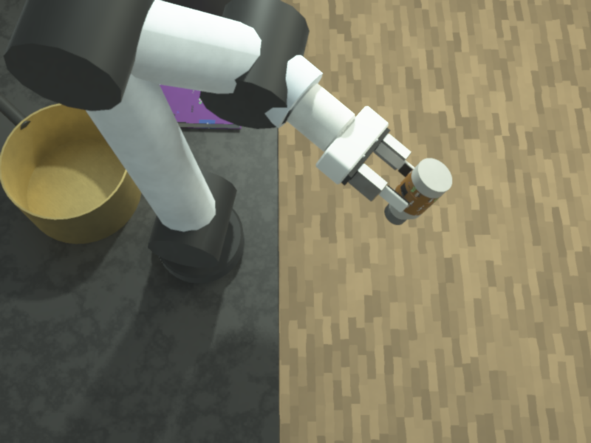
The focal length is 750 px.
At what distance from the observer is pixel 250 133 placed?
129.9cm

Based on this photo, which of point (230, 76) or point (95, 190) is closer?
point (230, 76)

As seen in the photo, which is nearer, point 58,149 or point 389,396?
point 58,149

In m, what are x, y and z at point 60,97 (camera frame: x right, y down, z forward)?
(-0.225, -0.118, 0.718)

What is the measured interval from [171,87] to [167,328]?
0.426 meters

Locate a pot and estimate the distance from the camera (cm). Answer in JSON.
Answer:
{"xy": [65, 174], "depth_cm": 126.6}

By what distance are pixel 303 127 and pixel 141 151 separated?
189mm

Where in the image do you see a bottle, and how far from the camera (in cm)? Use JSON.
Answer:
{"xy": [420, 190], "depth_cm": 85.2}

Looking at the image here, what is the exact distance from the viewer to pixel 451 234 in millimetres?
1979

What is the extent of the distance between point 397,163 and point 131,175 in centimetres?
32.7

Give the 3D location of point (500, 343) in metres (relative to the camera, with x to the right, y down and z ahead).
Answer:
(0.511, 0.305, 1.872)

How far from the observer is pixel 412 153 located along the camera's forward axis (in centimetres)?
206.6

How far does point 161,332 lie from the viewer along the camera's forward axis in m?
1.170

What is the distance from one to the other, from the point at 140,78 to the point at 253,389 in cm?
56.2

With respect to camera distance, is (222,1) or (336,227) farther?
(336,227)

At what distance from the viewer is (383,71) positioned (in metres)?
2.163

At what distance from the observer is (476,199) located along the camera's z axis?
6.612ft

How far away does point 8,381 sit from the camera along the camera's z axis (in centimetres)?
114.3

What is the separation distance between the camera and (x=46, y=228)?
1172 mm
